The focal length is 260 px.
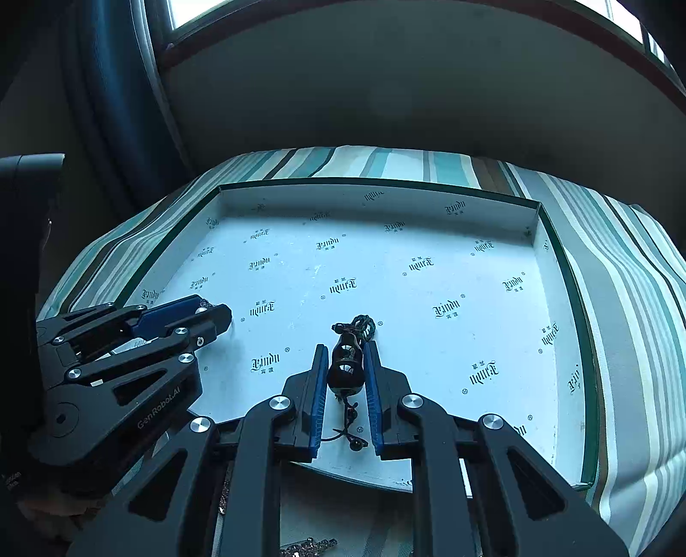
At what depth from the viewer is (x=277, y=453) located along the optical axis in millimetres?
65

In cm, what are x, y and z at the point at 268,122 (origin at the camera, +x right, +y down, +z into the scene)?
(-22.2, -46.3, 61.2)

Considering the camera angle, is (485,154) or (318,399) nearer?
(318,399)

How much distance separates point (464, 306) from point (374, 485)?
123mm

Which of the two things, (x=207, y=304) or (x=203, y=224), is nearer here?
(x=207, y=304)

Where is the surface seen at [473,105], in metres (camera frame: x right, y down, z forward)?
(0.294, -0.424, 0.451)

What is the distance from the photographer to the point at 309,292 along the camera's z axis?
0.610 ft

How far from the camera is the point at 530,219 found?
0.599 ft

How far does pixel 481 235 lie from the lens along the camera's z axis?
20.3 cm

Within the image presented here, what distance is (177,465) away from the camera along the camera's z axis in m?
0.05

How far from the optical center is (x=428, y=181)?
0.28m

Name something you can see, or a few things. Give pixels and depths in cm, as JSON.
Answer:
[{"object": "dark gourd pendant", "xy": [344, 368], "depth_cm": 11.4}]

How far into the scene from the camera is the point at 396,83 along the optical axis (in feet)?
1.53

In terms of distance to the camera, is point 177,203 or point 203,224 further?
point 177,203

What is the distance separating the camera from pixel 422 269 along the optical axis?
186mm

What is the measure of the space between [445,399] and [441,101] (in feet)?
2.04

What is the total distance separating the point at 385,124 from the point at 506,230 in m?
0.51

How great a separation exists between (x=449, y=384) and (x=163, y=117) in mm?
956
